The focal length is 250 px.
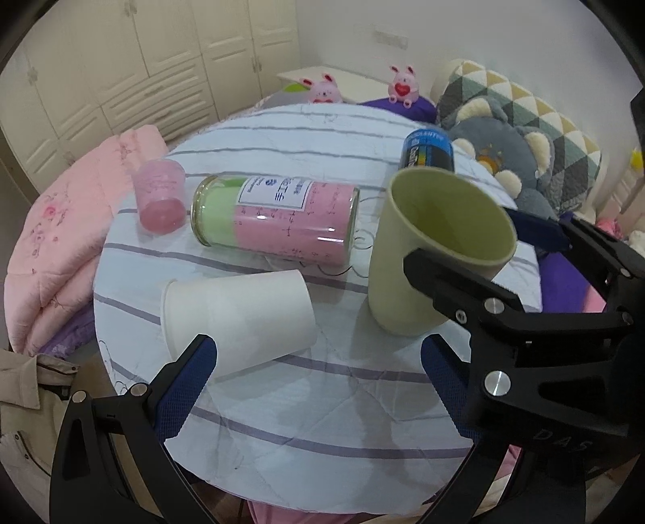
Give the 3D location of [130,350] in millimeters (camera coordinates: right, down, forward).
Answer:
(-169, 77, 168)

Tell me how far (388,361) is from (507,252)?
0.361 ft

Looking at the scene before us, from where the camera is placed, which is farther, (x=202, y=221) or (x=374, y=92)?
(x=374, y=92)

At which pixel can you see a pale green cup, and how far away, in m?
[396,285], 0.125 m

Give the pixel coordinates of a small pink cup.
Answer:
(161, 196)

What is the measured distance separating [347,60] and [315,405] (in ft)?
5.912

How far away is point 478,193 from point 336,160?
0.673ft

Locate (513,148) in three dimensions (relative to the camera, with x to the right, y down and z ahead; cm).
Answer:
(58.6, -34.7, 50.5)

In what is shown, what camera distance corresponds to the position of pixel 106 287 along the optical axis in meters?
0.206

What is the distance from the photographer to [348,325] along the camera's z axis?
0.181 meters

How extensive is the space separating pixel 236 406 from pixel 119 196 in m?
0.793

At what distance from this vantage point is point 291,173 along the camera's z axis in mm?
281

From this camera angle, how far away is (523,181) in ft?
1.684

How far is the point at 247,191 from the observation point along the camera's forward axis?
0.176 metres

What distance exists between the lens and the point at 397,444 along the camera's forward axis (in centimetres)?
12.6

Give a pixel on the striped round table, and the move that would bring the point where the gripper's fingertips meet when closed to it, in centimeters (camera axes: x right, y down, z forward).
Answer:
[306, 407], offset (-0.7, 6.1, 1.8)

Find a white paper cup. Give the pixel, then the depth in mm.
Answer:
(238, 319), 129 mm

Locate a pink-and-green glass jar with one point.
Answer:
[274, 220]

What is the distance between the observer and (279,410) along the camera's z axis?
147 millimetres

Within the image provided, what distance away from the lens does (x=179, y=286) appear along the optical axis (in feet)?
0.435

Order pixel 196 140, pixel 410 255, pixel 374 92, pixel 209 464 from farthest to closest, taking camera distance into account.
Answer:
pixel 374 92
pixel 196 140
pixel 209 464
pixel 410 255

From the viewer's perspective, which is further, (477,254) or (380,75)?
(380,75)
